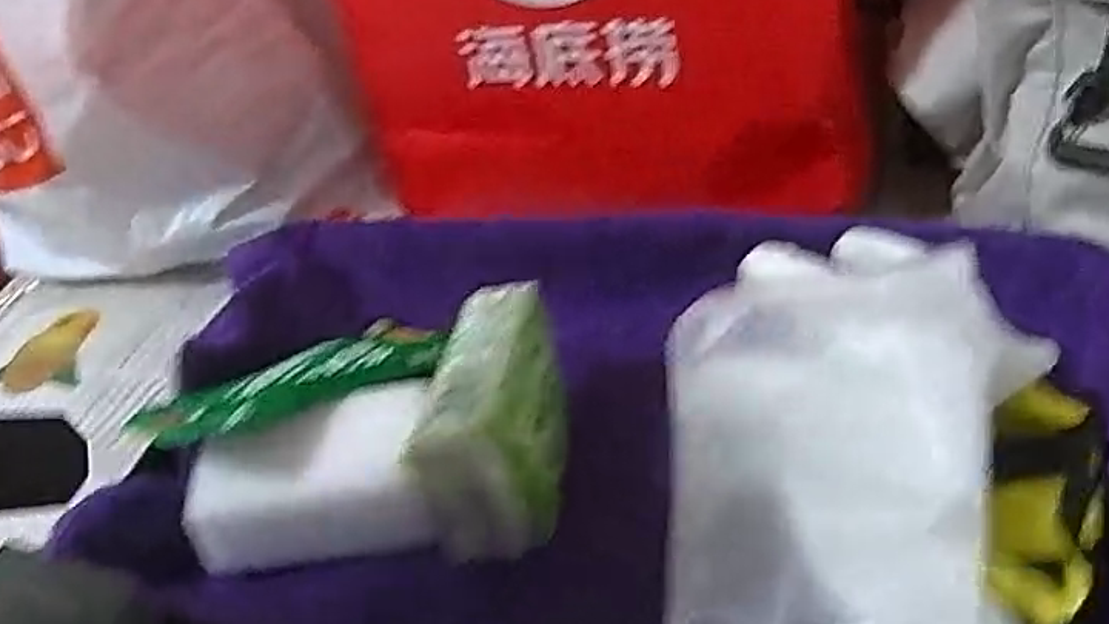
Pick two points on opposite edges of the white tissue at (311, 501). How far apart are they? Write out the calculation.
Actual size ≈ 4.8 cm
Edges: (300, 415), (319, 561)
Size in pixels = √((319 - 300)² + (561 - 415)²) = 147 px
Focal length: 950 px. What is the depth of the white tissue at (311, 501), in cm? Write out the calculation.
Distance from the camera = focal length × actual size / size in pixels = 950 × 4.8 / 147 = 31.0 cm
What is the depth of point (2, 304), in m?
0.496
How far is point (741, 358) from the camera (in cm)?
25.5
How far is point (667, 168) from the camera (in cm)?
38.7
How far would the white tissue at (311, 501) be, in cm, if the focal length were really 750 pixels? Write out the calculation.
Distance from the camera = focal length × actual size / size in pixels = 750 × 4.8 / 147 = 24.5 cm
